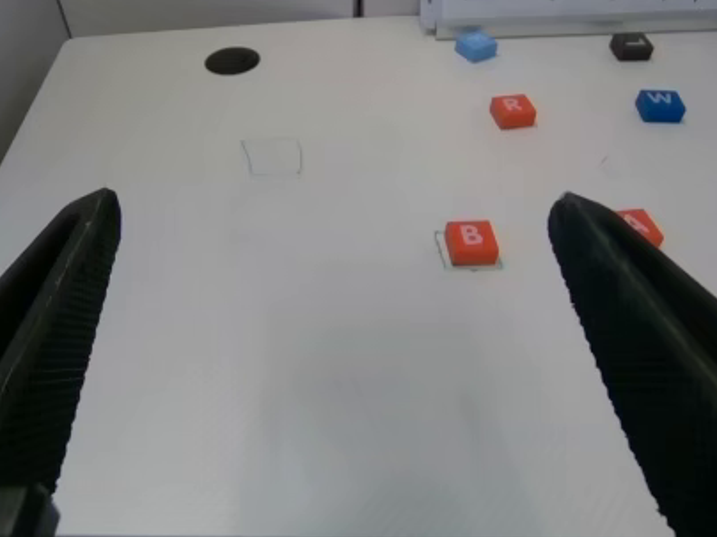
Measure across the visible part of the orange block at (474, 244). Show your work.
Actual span: about 3.3 cm
Edges: (446, 244), (496, 244)
Span in the image = 496 - 446 = 50 px
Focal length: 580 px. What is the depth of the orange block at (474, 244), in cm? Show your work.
Distance from the camera = focal length * actual span / span in the image = 580 * 3.3 / 50 = 38.3 cm
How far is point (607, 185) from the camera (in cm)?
44.1
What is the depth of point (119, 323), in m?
0.375
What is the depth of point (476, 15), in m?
0.605
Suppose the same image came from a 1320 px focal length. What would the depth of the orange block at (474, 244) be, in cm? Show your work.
Distance from the camera = focal length * actual span / span in the image = 1320 * 3.3 / 50 = 87.1 cm
